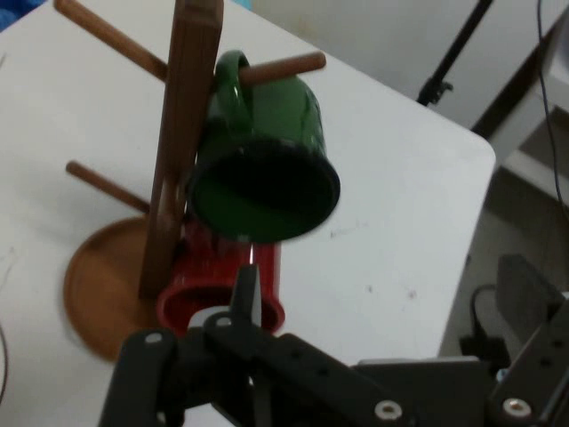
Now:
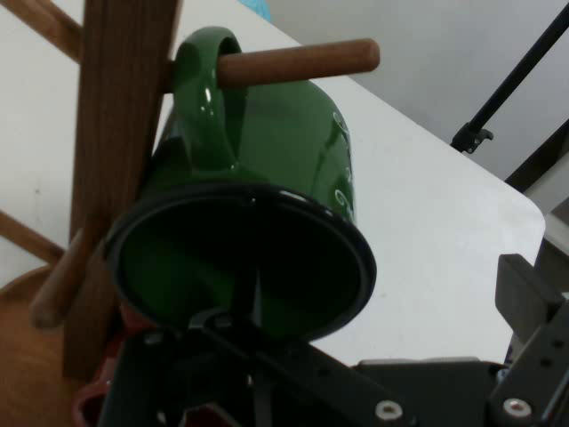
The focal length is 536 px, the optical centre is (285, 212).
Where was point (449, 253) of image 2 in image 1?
[416, 189]
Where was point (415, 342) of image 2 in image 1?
[393, 257]
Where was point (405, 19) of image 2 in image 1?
out of view
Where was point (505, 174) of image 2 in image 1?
[473, 118]
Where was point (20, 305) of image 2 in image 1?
[98, 254]
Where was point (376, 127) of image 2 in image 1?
[350, 92]
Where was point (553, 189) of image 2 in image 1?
[517, 127]
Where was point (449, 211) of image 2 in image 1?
[415, 155]
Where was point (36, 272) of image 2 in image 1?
[105, 231]
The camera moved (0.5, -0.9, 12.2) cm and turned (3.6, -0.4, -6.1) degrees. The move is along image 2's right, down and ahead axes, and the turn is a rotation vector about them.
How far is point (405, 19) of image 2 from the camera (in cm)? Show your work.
Match in image 1: out of view, so can't triangulate
Estimated depth: about 87.2 cm
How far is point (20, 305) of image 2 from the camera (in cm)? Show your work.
Match in image 1: (98, 254)
Lens distortion: small
Corrected for the turn = (98, 254) rotated by (-3.6, 0.4, 6.1) degrees = (96, 268)
Parallax in x = 96 - 20 = 76 px
Pixels from centre = 96 - 285 = -189 px
Depth = (focal length * move right - pixels from centre * move ahead) / parallax = (536 * 0.5 - (-189) * 12.2) / 76 = (268 - (-2305.8)) / 76 = 2573.8 / 76 = 33.9 cm
